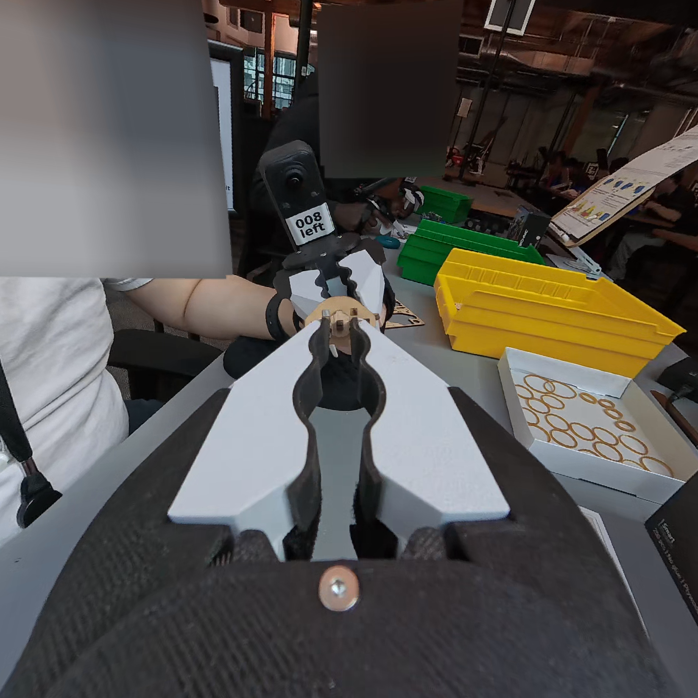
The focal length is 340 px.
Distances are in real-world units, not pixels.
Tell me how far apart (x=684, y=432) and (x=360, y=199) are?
3.031 feet

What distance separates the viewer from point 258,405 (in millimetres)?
89

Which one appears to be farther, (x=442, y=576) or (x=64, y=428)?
(x=64, y=428)

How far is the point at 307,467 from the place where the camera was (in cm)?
7.3

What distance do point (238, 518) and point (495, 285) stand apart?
2.194ft

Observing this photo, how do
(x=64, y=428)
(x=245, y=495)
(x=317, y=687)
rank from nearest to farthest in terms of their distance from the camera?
1. (x=317, y=687)
2. (x=245, y=495)
3. (x=64, y=428)

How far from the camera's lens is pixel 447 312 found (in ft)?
1.70

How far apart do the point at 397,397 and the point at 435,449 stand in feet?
0.06

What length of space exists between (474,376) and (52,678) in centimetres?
47.4

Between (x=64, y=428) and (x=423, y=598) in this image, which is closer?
(x=423, y=598)

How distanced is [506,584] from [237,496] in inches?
1.90

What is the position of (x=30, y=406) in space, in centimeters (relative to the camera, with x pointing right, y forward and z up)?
(-25.7, 27.4, -4.6)

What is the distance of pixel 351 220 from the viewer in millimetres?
1035

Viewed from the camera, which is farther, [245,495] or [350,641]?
[245,495]

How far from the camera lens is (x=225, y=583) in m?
0.05

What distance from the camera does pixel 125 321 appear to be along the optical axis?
1672 mm

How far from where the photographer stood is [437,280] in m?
0.64

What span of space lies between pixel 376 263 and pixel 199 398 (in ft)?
0.76

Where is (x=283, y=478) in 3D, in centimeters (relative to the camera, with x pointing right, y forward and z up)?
(-1.4, 7.0, -2.7)

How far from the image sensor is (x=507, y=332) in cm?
48.6

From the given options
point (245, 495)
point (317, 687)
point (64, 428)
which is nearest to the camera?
point (317, 687)

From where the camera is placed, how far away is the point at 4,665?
0.17m

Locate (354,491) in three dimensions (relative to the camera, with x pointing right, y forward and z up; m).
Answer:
(0.005, 0.288, -0.120)
